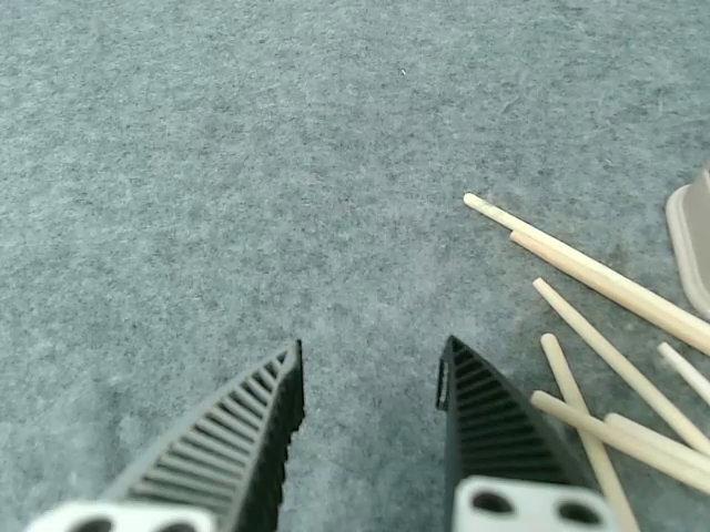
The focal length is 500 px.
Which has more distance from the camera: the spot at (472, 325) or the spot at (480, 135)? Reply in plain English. I think the spot at (480, 135).
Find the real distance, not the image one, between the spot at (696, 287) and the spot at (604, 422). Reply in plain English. approx 0.063 m
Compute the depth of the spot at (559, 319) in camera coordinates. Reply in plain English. The camera is 0.180 m from the spot at (559, 319).
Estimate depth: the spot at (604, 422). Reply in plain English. I'd estimate 0.159 m.
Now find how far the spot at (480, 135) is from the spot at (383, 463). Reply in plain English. Best guess: 0.148 m.
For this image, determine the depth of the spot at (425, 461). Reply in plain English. Around 0.162 m.
